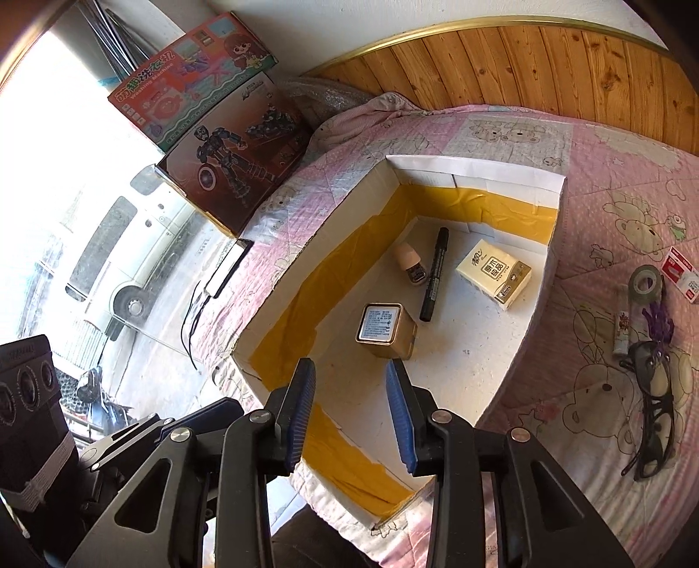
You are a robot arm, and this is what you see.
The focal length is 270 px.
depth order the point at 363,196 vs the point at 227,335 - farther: The point at 227,335
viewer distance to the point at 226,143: 60.7 centimeters
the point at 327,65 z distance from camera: 56.2 centimeters
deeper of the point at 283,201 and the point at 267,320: The point at 283,201
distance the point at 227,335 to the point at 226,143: 52.8 centimeters
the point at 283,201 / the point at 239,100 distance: 35.9 centimeters
